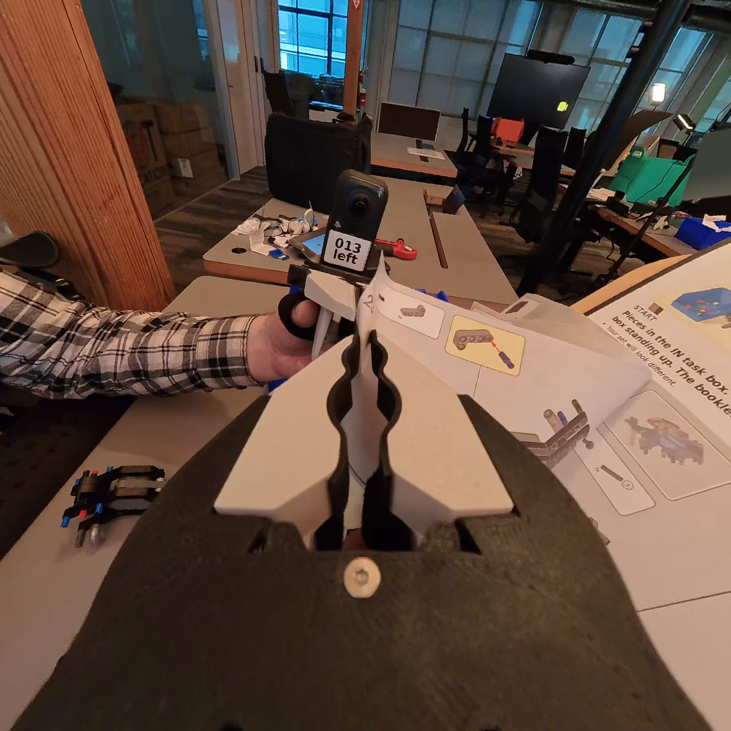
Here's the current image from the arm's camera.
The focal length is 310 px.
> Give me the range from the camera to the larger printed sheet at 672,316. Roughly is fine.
About 0.19 m
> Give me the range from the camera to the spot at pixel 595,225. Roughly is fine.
About 2.12 m
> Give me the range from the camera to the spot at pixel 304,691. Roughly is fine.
About 0.04 m
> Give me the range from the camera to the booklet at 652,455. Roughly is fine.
About 0.16 m
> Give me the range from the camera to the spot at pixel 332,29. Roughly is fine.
About 4.94 m
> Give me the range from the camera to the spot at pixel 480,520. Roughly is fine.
About 0.06 m
